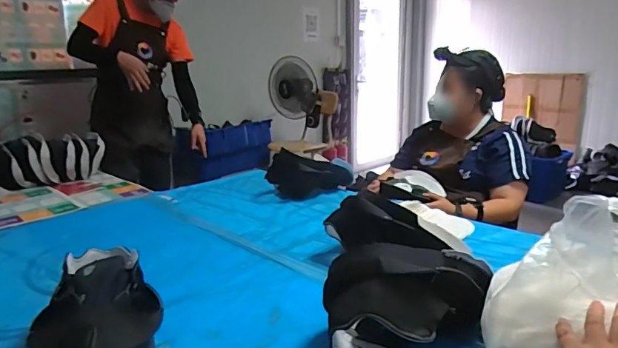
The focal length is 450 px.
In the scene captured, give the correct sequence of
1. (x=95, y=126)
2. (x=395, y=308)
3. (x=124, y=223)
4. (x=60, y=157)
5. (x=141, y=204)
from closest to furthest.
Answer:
1. (x=395, y=308)
2. (x=124, y=223)
3. (x=141, y=204)
4. (x=60, y=157)
5. (x=95, y=126)

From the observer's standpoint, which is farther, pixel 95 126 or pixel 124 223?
pixel 95 126

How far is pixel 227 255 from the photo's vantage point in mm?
956

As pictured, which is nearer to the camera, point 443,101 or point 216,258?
point 216,258

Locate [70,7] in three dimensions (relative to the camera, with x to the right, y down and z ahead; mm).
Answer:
(-1330, -929, 2509)

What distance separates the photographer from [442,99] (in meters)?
1.602

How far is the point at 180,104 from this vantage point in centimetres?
230.3

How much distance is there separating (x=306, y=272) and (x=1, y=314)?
0.544 m

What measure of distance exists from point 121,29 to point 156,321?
1802mm

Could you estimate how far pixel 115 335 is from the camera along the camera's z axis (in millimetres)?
583

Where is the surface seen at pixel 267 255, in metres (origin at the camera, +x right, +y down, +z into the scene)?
(-0.090, 0.174, 0.963)

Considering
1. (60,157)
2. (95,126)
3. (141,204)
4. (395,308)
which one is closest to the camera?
(395,308)

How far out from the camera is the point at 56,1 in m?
2.462

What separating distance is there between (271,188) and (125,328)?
856mm

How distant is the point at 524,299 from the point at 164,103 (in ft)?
6.860

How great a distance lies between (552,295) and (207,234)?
2.637 ft

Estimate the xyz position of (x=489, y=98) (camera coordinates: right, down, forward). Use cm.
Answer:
(64.2, -27.0, 159.8)

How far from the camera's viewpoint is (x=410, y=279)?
57.9cm

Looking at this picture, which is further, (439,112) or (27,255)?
(439,112)

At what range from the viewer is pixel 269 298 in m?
0.773

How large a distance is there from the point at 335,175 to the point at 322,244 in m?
0.369

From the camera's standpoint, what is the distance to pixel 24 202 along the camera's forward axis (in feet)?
4.815

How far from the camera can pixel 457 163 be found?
1579 mm
